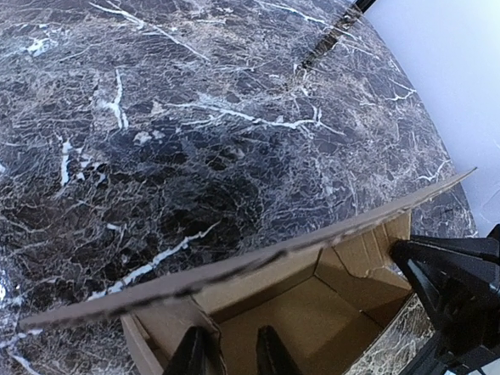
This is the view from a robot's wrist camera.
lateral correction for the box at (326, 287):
right
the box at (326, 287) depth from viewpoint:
9.1 in
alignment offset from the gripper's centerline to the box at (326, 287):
3.2 in to the right and 3.4 in down
